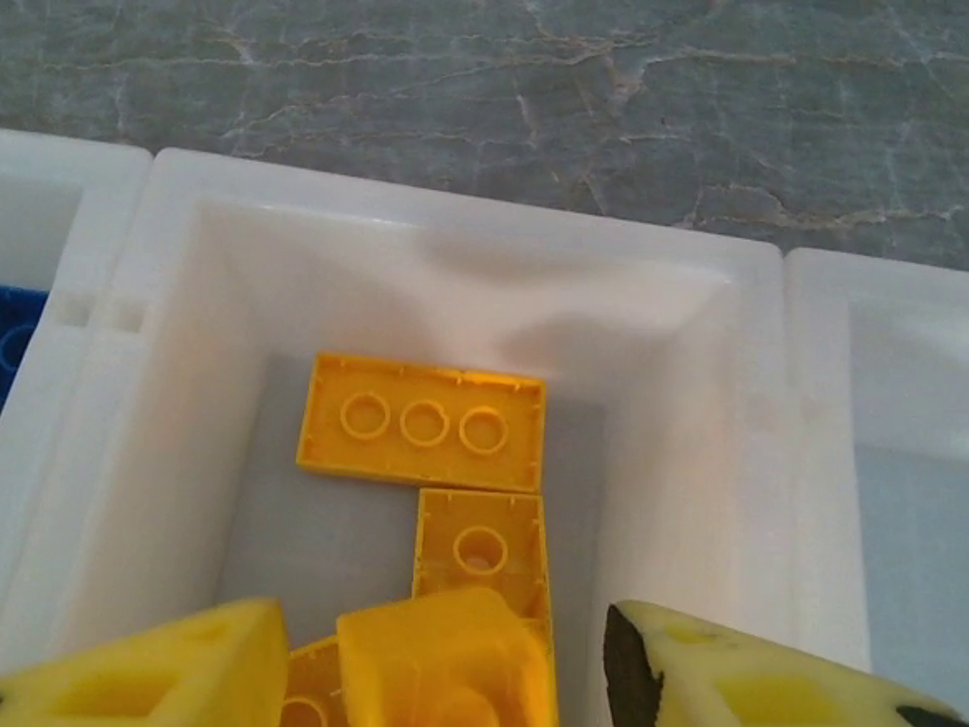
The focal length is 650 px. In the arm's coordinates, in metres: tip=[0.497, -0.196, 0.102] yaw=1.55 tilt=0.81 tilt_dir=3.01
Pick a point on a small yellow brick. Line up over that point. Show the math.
Small yellow brick: pixel (483, 546)
Going straight down, the gripper lands at: (429, 637)
Error right in the picture ≈ 0.018 m
Error up in the picture ≈ 0.021 m
Picture right, in the arm's axes = (cos(yaw), sin(yaw)) = (cos(1.55), sin(1.55)) = (0.021, 1.000)
Picture up, in the arm's axes = (-sin(yaw), cos(yaw)) = (-1.000, 0.021)
Move = error right × picture right + error up × picture up = 0.018 × (0.021, 1.000) + 0.021 × (-1.000, 0.021) = (-0.021, 0.018) m
New position = tip + move = (0.497, -0.196) + (-0.021, 0.018) = (0.476, -0.178) m
Length of the move = √((-0.021)² + 0.018²) = 0.028 m
Lined up before moving (within 0.02 m)? 0.028 ≥ 0.02, so no
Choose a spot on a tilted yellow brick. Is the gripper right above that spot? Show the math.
Tilted yellow brick: pixel (447, 703)
Going straight down, the gripper lands at: (429, 637)
Error right in the picture ≈ 0.003 m
Error up in the picture ≈ -0.010 m
Picture right, in the arm's axes = (cos(yaw), sin(yaw)) = (cos(1.55), sin(1.55)) = (0.021, 1.000)
Picture up, in the arm's axes = (-sin(yaw), cos(yaw)) = (-1.000, 0.021)
Move = error right × picture right + error up × picture up = 0.003 × (0.021, 1.000) + (-0.010) × (-1.000, 0.021) = (0.010, 0.003) m
New position = tip + move = (0.497, -0.196) + (0.010, 0.003) = (0.507, -0.193) m
Length of the move = √(0.010² + 0.003²) = 0.010 m
Lined up (within 0.02 m)? 0.010 < 0.02, so yes
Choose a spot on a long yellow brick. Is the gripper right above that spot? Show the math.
Long yellow brick: pixel (420, 422)
Going straight down, the gripper lands at: (429, 637)
Error right in the picture ≈ 0.002 m
Error up in the picture ≈ 0.054 m
Picture right, in the arm's axes = (cos(yaw), sin(yaw)) = (cos(1.55), sin(1.55)) = (0.021, 1.000)
Picture up, in the arm's axes = (-sin(yaw), cos(yaw)) = (-1.000, 0.021)
Move = error right × picture right + error up × picture up = 0.002 × (0.021, 1.000) + 0.054 × (-1.000, 0.021) = (-0.054, 0.003) m
New position = tip + move = (0.497, -0.196) + (-0.054, 0.003) = (0.443, -0.193) m
Length of the move = √((-0.054)² + 0.003²) = 0.054 m
Lined up (within 0.02 m)? 0.054 ≥ 0.02, so no
